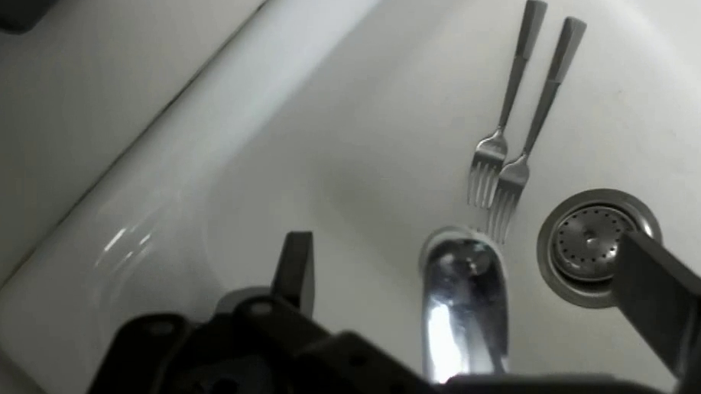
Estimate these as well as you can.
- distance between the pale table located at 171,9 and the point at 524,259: 14.6 in.
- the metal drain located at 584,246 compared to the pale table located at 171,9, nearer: The pale table.
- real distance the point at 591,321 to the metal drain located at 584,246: 2.8 in.
